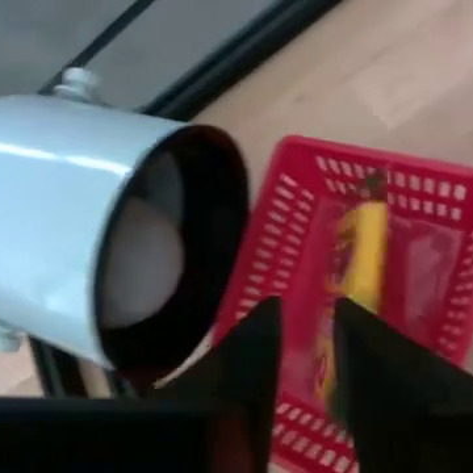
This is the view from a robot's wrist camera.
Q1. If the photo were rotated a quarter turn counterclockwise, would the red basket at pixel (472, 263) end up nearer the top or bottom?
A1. Top

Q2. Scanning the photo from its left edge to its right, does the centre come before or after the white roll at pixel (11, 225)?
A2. After

